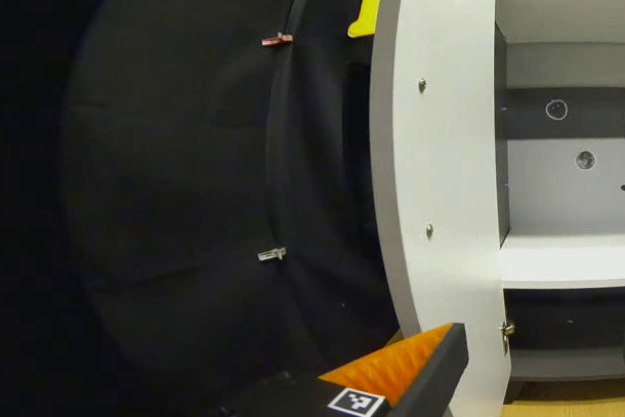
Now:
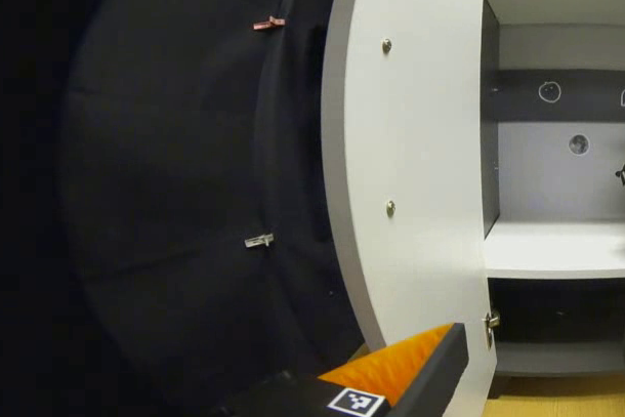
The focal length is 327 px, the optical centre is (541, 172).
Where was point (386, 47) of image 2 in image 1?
[422, 85]
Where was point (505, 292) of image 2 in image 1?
[519, 302]
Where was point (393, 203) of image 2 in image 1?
[432, 225]
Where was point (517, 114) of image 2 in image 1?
[526, 131]
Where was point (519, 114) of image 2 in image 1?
[528, 131]
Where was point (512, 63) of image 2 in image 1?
[520, 81]
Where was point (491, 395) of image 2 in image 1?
[507, 400]
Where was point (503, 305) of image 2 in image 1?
[517, 314]
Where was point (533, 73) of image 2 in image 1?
[540, 91]
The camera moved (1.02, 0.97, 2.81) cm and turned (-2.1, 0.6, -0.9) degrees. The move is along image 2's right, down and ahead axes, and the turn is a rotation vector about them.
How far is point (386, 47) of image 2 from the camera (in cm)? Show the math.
Same point in image 1: (422, 85)
Lens distortion: too large to triangulate
Estimated depth ≈ 15.1 cm
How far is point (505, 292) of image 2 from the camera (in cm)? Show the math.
Same point in image 1: (519, 302)
Lens distortion: too large to triangulate
Estimated depth ≈ 65.5 cm
